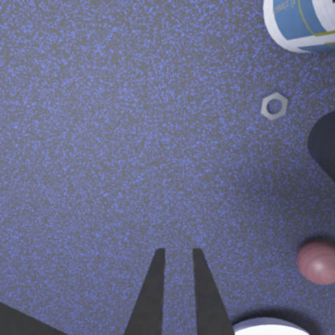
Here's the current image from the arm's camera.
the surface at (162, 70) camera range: 21.6 cm
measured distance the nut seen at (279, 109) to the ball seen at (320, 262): 13.8 cm
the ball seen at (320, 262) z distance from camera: 23.6 cm
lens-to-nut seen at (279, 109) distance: 21.7 cm
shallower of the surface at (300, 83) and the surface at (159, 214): the surface at (300, 83)
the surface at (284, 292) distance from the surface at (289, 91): 21.3 cm
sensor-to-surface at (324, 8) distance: 12.0 cm
